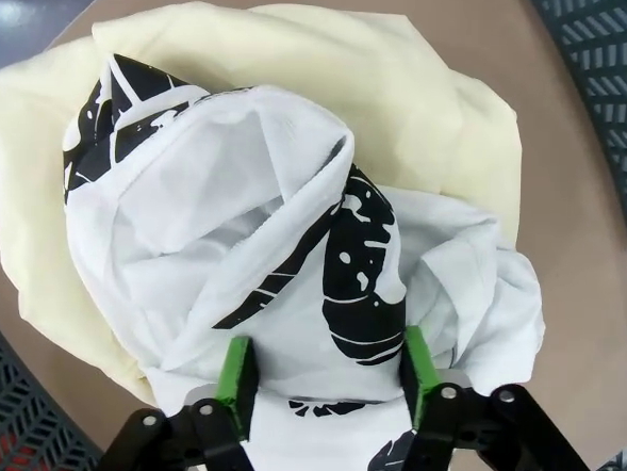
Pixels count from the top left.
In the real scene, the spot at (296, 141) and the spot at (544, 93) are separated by 17.5 cm, point to point.
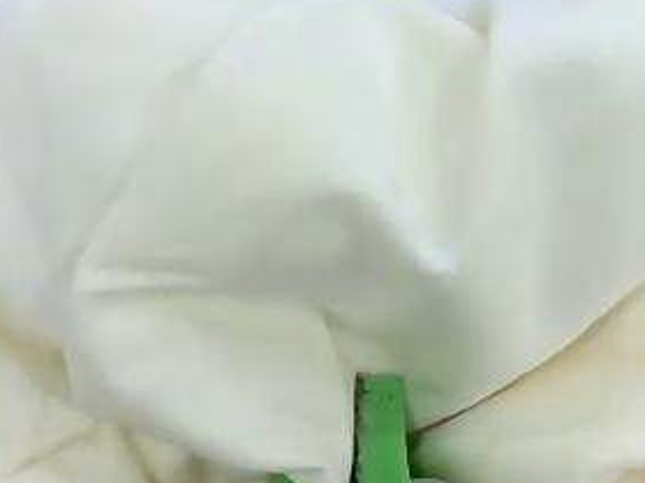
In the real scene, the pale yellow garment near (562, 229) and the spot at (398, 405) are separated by 3.6 cm, point to point.
